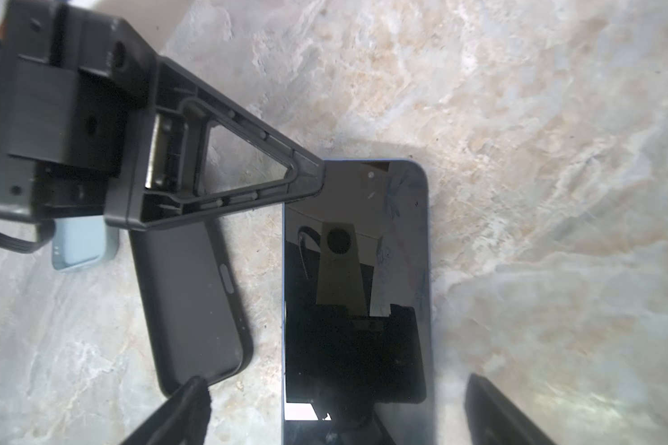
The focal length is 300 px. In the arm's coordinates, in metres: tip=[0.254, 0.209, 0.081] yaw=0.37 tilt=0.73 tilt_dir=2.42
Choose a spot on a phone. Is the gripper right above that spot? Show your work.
Phone: at (358, 405)
Spot straight below the gripper: (381, 350)
Error right in the image ≈ -0.012 m
Error up in the image ≈ -0.024 m
Image right, in the arm's axes = (cos(yaw), sin(yaw)) = (cos(0.37), sin(0.37)) = (0.932, 0.362)
Image up, in the arm's axes = (-sin(yaw), cos(yaw)) = (-0.362, 0.932)
Move = error right · image right + error up · image up = -0.012 · (0.932, 0.362) + (-0.024) · (-0.362, 0.932) = (-0.002, -0.027) m
New position = tip + move = (0.254, 0.209) + (-0.002, -0.027) = (0.252, 0.182) m
Distance to move = √((-0.002)² + (-0.027)²) = 0.027 m
Lined up (within 0.02 m)? 0.027 ≥ 0.02, so no
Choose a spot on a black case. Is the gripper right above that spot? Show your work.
Black case: at (191, 300)
Spot straight below the gripper: (381, 350)
Error right in the image ≈ -0.135 m
Error up in the image ≈ 0.019 m
Image right, in the arm's axes = (cos(yaw), sin(yaw)) = (cos(0.37), sin(0.37)) = (0.932, 0.362)
Image up, in the arm's axes = (-sin(yaw), cos(yaw)) = (-0.362, 0.932)
Move = error right · image right + error up · image up = -0.135 · (0.932, 0.362) + 0.019 · (-0.362, 0.932) = (-0.133, -0.031) m
New position = tip + move = (0.254, 0.209) + (-0.133, -0.031) = (0.121, 0.178) m
Distance to move = √((-0.133)² + (-0.031)²) = 0.137 m
Lined up (within 0.02 m)? 0.137 ≥ 0.02, so no
